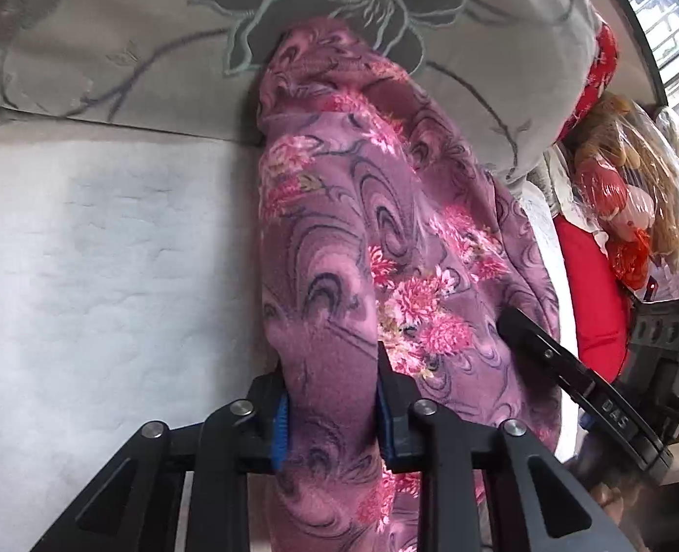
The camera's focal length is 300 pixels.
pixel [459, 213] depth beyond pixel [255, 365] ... 4.0cm
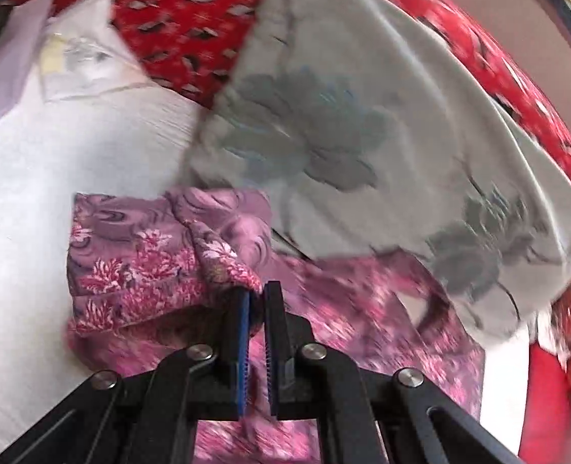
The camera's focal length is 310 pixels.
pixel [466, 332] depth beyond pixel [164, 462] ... 37.2cm
